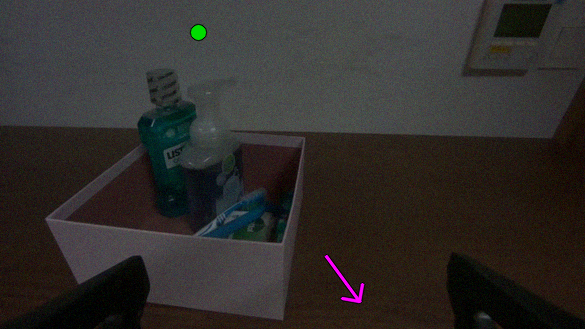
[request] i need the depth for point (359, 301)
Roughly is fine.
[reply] 278 mm
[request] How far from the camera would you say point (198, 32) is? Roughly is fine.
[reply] 548 mm
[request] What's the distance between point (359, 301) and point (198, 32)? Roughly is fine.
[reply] 516 mm
